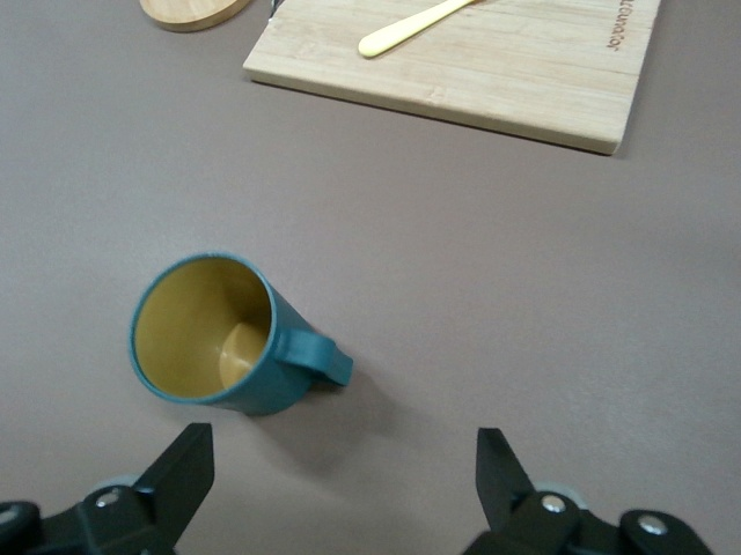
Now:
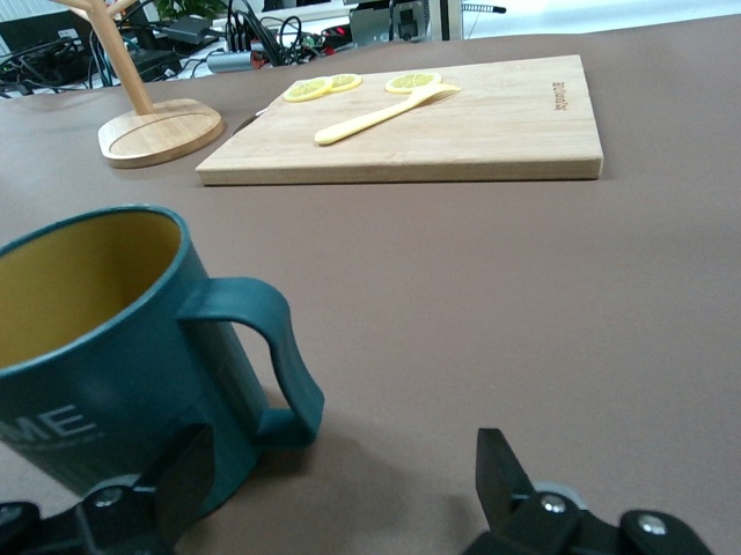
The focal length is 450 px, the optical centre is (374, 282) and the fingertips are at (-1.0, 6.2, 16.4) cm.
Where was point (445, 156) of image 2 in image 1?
[479, 105]
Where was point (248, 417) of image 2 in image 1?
[307, 367]
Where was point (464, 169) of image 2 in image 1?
[494, 123]
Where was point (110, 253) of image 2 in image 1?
[220, 285]
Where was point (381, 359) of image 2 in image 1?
[399, 315]
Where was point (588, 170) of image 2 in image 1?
[604, 148]
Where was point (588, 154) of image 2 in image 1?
[609, 135]
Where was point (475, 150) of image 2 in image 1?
[509, 103]
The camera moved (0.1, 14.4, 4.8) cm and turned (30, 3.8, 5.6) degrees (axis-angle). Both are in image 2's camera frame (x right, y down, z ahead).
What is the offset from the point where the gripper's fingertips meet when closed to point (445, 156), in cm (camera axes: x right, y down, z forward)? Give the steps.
Same point in image 1: (479, 105)
Lens distortion: small
Without the rotation = (479, 105) rotated by (-30, -3.8, -5.6) degrees = (437, 343)
Parallax in y = 343 - 156 = 187 px
Pixels from centre = 343 - 282 = 61 px
Depth = (focal length * move down - pixels from centre * move ahead) / parallax = (450 * 14.4 - 61 * 4.8) / 187 = (6480 - 292.8) / 187 = 6187.2 / 187 = 33.1 cm
Right of the camera = (x - centre x) * depth / focal length = (445 - 374) * 33.1 / 450 = 5.2 cm
Down from the camera = (y - centre y) * depth / focal length = (156 - 282) * 33.1 / 450 = -9.3 cm
Offset = (right, down, depth) - fingertips = (5.2, -9.3, 33.1) - (-1.0, 6.2, 16.4) = (6.2, -15.5, 16.7) cm
Is that point where the fingertips would close? no
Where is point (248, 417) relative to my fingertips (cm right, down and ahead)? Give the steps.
Same point in image 1: (307, 367)
Lens distortion: small
Without the rotation = (307, 367) rotated by (-30, -3.8, -5.6) degrees = (276, 684)
Parallax in y = 684 - 417 = 267 px
Pixels from centre = 684 - 282 = 402 px
Depth = (focal length * move down - pixels from centre * move ahead) / parallax = (450 * 14.4 - 402 * 4.8) / 267 = (6480 - 1929.6) / 267 = 4550.4 / 267 = 17.0 cm
Right of the camera = (x - centre x) * depth / focal length = (248 - 374) * 17.0 / 450 = -4.8 cm
Down from the camera = (y - centre y) * depth / focal length = (417 - 282) * 17.0 / 450 = 5.1 cm
Offset = (right, down, depth) - fingertips = (-4.8, 5.1, 17.0) - (-1.0, 6.2, 16.4) = (-3.8, -1.1, 0.6) cm
Is that point where the fingertips would close? maybe
